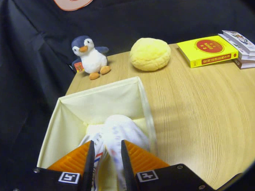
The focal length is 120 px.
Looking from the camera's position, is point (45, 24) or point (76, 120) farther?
point (45, 24)

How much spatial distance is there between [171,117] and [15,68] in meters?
0.930

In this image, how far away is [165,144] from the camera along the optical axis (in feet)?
0.919

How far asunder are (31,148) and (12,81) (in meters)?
0.552

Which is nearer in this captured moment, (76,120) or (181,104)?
(76,120)

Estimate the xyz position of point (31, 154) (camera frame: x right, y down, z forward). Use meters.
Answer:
(-0.639, 0.499, 0.545)

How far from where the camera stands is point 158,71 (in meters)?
0.459

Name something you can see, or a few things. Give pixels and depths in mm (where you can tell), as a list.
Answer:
- white fabric shoe [124, 133]
- fuzzy plush penguin [90, 57]: 491 mm
- fleecy yellow cushion [150, 54]: 403 mm
- wood-grain table [208, 110]: 300 mm

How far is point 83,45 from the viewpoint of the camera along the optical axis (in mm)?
437

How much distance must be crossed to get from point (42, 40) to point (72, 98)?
775 mm

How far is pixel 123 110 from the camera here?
0.284m

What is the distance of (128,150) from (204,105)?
30.9cm

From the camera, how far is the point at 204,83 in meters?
0.360

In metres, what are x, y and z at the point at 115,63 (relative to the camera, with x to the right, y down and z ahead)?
(-0.058, -0.185, 0.579)

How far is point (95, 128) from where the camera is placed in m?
0.319

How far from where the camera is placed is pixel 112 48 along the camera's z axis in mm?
735

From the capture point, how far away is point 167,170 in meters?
0.073

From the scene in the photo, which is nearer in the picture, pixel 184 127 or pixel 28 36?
pixel 184 127
